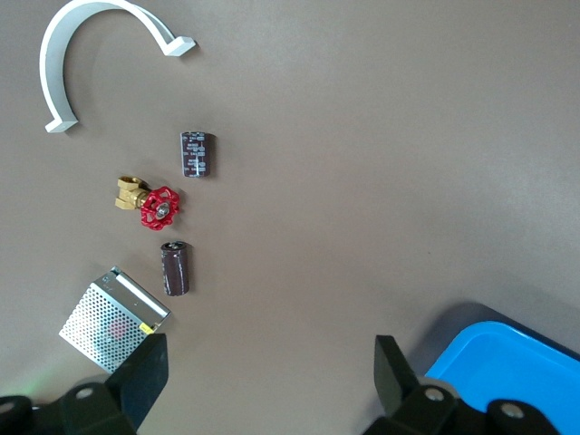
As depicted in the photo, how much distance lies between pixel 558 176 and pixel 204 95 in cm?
36.8

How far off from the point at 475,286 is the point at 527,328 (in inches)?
3.03

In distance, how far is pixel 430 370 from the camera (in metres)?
0.386

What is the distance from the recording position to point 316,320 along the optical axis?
1.424 ft

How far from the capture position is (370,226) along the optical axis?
387 mm

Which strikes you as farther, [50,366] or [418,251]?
[50,366]

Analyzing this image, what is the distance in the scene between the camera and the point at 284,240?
1.347 ft

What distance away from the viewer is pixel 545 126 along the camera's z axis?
0.328 meters

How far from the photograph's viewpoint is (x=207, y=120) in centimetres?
38.5

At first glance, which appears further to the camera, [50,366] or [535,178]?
[50,366]

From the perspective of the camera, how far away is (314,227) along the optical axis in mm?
399

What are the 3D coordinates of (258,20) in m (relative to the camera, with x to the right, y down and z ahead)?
(-0.034, -0.199, 0.346)

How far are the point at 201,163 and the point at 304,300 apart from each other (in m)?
0.201

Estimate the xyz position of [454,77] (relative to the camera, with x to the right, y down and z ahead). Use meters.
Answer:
(0.153, -0.136, 0.330)

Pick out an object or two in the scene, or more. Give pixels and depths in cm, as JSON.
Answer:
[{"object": "red-handled brass valve", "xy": [149, 202], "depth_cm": 37.9}]

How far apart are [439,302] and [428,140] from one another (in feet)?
0.600

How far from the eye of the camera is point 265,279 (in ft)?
1.411

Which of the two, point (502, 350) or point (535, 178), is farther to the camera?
point (502, 350)
